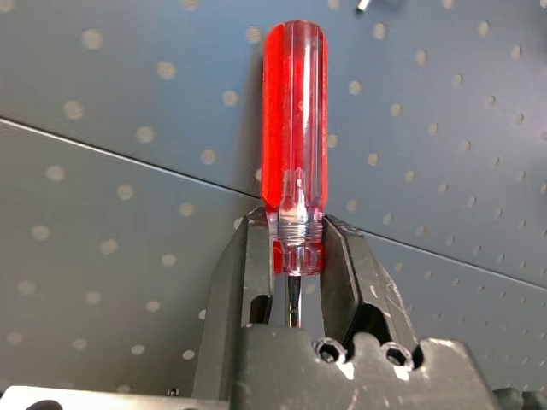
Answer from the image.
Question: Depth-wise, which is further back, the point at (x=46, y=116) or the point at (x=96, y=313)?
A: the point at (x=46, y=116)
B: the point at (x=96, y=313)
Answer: B

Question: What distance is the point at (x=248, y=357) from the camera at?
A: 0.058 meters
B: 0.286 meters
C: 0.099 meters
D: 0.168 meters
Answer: A

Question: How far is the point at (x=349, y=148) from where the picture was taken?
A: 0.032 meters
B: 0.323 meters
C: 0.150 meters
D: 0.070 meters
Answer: C

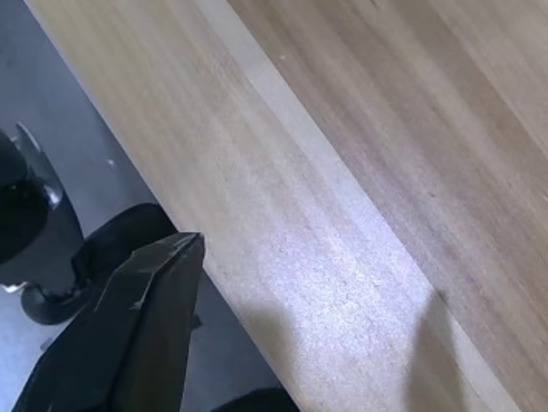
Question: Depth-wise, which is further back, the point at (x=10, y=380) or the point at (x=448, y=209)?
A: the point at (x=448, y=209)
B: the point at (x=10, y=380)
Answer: B

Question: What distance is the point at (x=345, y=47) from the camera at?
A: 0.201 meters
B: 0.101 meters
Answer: A

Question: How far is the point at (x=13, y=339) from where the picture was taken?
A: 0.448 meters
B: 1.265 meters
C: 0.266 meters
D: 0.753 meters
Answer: D

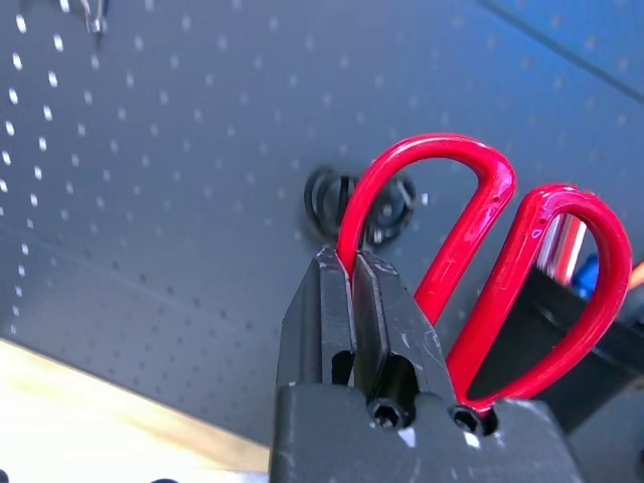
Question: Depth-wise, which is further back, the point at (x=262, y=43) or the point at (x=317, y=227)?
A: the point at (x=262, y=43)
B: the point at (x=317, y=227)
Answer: B

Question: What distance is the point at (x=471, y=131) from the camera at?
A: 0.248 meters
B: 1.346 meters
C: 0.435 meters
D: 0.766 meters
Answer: A

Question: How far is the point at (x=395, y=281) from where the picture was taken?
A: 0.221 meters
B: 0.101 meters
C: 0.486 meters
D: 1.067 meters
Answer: B

